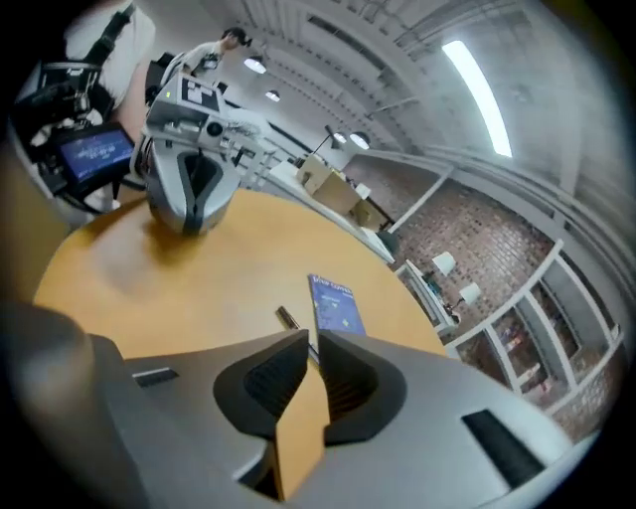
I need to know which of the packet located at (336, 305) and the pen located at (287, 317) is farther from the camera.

the packet

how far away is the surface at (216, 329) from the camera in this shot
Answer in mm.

106 millimetres

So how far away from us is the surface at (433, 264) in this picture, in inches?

69.0 inches

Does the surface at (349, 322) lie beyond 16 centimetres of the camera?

yes

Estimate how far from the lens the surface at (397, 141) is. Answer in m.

2.787 metres

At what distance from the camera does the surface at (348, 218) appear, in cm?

72.7 centimetres

